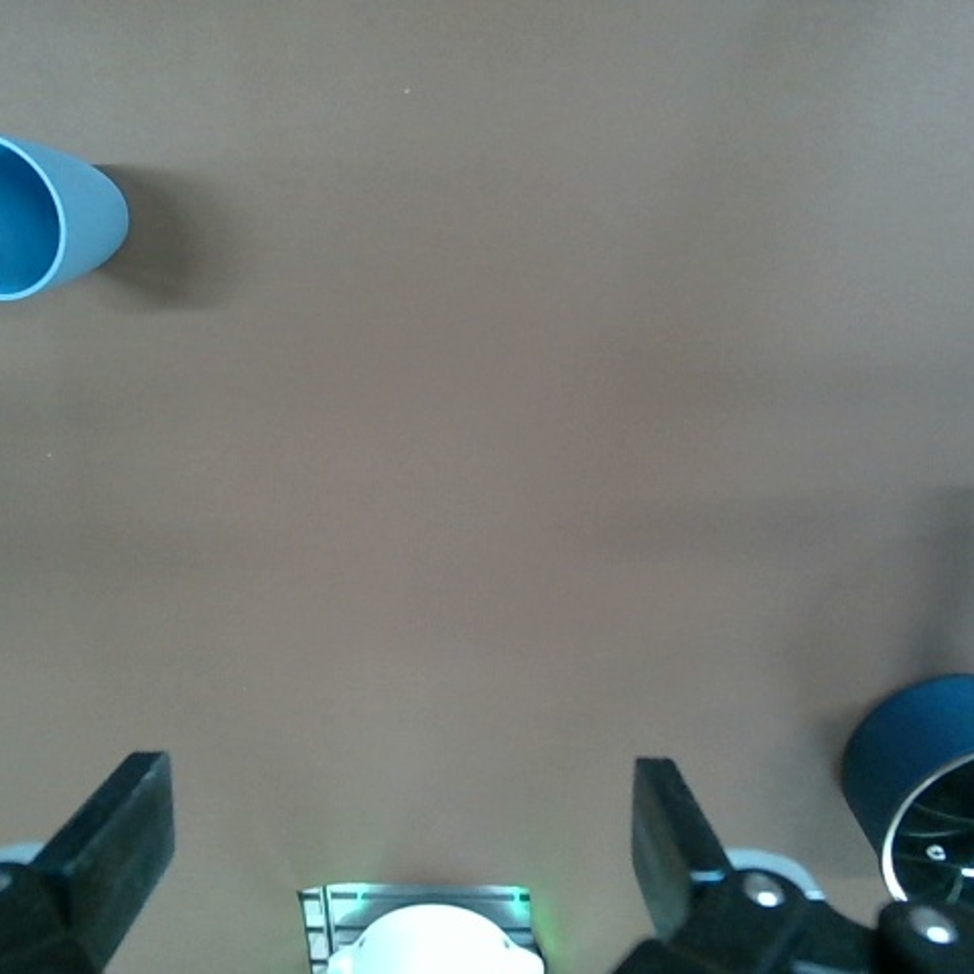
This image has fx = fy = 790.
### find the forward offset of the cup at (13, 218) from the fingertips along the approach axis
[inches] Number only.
12.2

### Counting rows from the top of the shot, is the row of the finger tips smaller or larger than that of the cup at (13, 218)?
larger

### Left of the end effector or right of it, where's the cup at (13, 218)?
left

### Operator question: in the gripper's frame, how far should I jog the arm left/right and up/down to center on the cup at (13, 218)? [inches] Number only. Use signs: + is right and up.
[-9.6, 7.2]

